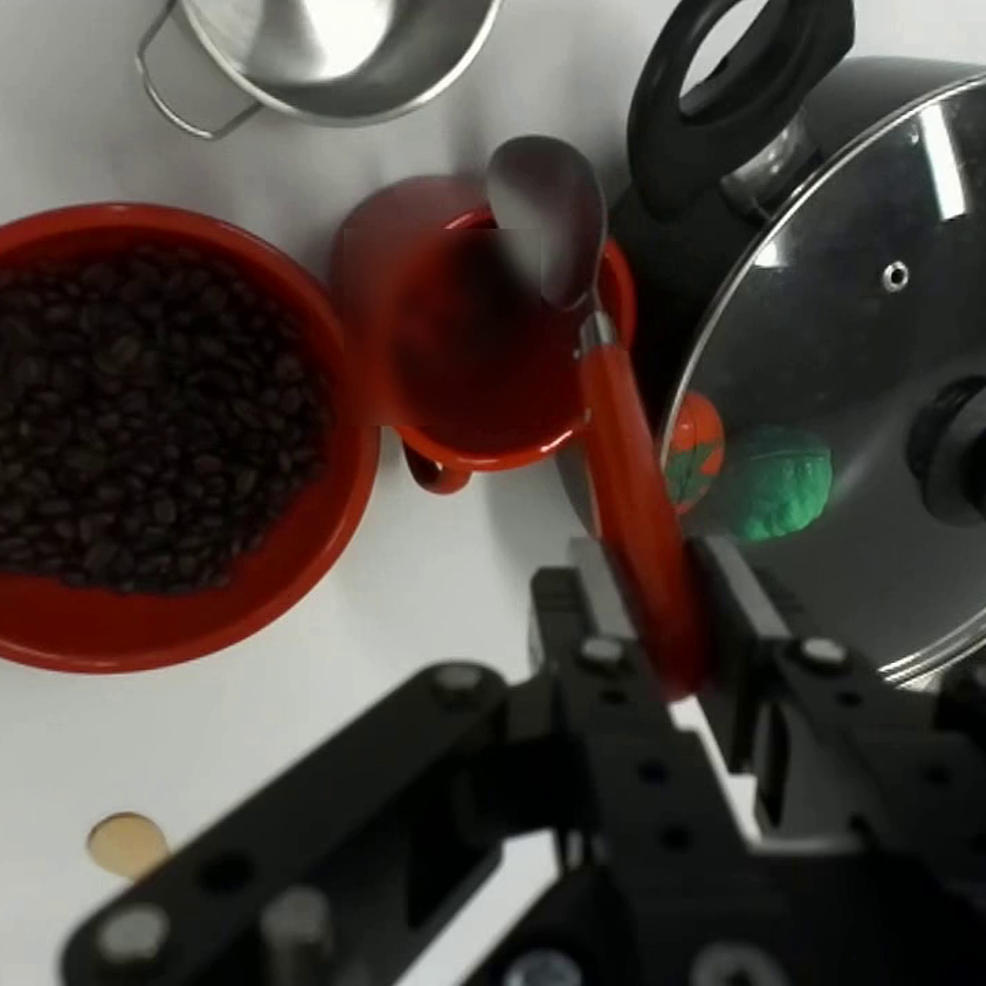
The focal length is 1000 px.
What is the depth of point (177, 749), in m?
0.44
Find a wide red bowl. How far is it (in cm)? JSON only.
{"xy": [58, 627], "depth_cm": 33.6}
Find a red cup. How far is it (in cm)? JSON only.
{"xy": [466, 364], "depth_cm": 34.4}
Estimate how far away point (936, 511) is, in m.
0.35
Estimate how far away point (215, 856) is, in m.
0.09
